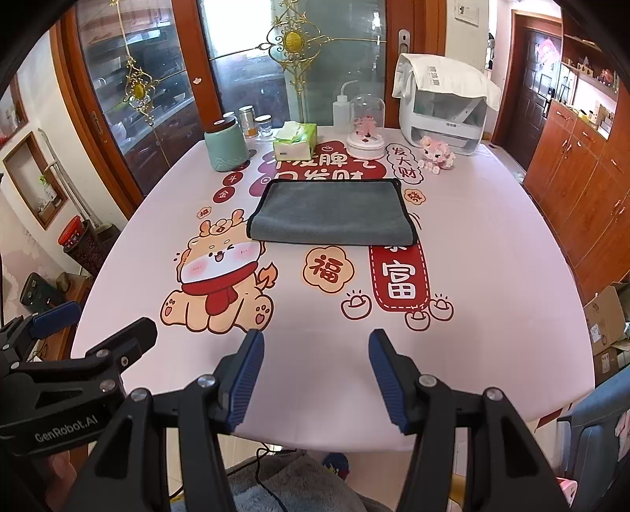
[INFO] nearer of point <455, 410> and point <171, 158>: Point <455, 410>
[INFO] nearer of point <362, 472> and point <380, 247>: Point <380, 247>
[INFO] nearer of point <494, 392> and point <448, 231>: Point <494, 392>
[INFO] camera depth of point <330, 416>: 258 millimeters
